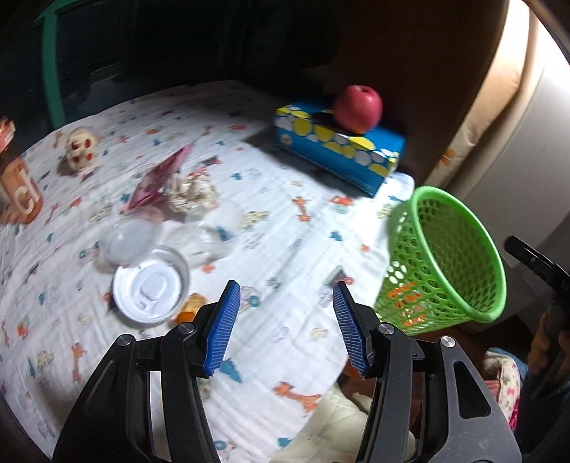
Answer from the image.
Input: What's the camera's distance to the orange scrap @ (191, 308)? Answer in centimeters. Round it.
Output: Looks like 19 centimeters.
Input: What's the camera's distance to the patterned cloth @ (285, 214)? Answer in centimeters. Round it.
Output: Looks like 31 centimeters.
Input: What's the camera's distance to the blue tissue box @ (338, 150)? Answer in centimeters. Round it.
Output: Looks like 33 centimeters.
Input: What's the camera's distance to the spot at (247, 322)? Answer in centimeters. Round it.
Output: Looks like 21 centimeters.
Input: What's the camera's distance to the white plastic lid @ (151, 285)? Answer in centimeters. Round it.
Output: Looks like 21 centimeters.
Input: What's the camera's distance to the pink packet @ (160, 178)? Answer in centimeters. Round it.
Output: Looks like 25 centimeters.
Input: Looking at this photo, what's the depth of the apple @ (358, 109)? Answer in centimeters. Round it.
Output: 29 centimeters, roughly.
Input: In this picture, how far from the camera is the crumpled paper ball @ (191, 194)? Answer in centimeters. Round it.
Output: It's 26 centimeters away.
